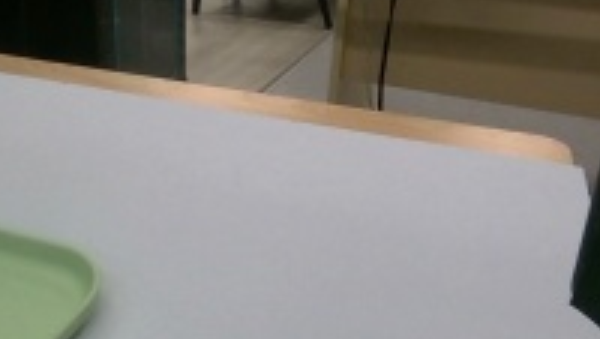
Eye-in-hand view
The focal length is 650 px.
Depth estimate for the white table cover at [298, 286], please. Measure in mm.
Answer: 308 millimeters
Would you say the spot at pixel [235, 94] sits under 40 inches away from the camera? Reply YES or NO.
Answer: YES
